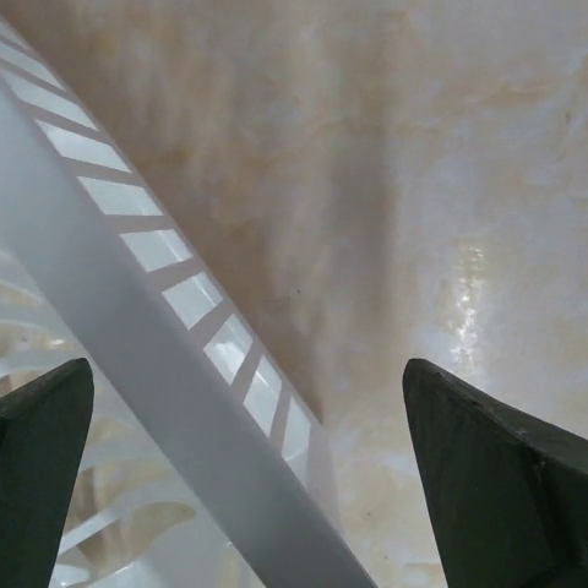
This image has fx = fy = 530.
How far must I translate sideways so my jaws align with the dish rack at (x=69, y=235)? That's 31 millimeters left.
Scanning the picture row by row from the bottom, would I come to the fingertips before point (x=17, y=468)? No.
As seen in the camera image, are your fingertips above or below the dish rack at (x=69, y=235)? The fingertips appear below the dish rack at (x=69, y=235) in the camera image.
